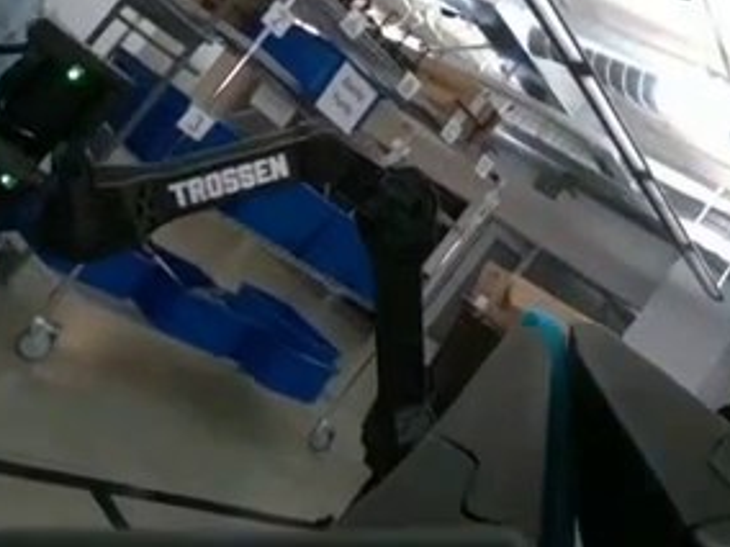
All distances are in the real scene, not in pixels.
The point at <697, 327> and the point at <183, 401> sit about 2.87 metres from each other.
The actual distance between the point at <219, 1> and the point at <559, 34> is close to 1.75 metres.
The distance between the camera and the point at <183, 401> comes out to 3.26 metres.
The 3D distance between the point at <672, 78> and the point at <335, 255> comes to 1.97 metres.
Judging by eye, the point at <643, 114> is 4.36 metres from the camera.
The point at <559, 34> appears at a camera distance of 4.00 metres.
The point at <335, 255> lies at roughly 3.20 metres from the camera.
